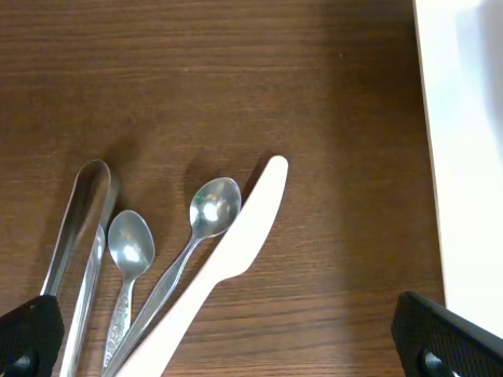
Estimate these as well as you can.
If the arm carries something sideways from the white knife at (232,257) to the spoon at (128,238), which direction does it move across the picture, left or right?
Left

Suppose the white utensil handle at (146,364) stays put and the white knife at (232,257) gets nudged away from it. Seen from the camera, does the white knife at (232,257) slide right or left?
Right

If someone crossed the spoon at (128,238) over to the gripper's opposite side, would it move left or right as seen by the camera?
Right

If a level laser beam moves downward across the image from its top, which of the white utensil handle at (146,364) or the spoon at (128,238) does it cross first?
The spoon

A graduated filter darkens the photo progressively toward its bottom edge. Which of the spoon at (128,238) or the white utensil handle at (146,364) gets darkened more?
The white utensil handle

